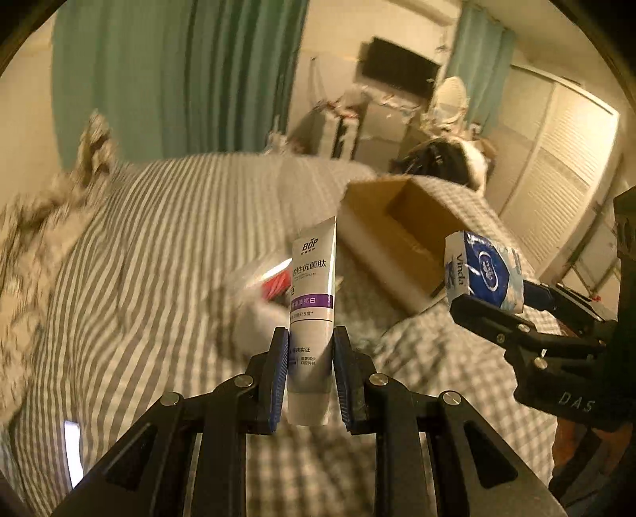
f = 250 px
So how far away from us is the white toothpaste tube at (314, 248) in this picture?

I'd say 0.125 metres.

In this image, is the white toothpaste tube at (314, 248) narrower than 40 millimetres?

Yep

